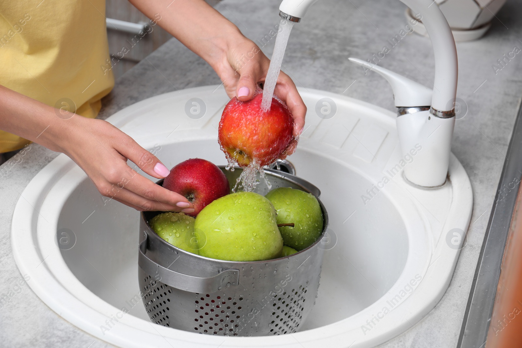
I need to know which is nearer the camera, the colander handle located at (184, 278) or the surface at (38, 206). The nearer one is the colander handle located at (184, 278).
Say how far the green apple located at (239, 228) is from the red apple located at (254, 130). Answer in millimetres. They're about 120 millimetres apart.
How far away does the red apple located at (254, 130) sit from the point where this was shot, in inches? I'd say 29.9 inches.
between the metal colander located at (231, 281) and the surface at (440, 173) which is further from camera The surface at (440, 173) lies farther out.
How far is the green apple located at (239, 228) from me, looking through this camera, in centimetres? That's 69.7 centimetres.
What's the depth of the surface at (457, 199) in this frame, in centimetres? 85.4 centimetres or so.
